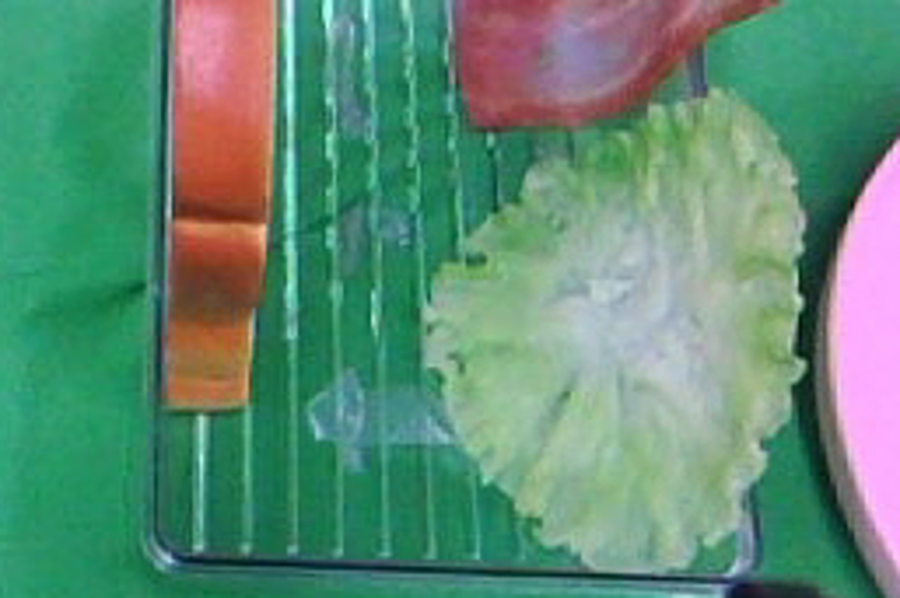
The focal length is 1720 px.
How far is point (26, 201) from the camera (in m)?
0.43
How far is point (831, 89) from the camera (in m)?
0.48
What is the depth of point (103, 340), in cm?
42.0
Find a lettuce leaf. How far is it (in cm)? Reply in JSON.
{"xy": [614, 319], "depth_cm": 42.7}
